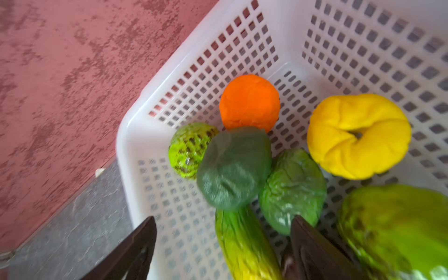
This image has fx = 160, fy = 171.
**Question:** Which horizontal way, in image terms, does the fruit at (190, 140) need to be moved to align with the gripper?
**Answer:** right

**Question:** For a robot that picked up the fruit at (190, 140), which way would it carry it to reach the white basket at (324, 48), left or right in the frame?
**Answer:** right

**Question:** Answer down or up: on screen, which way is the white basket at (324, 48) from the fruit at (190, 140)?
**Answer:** up

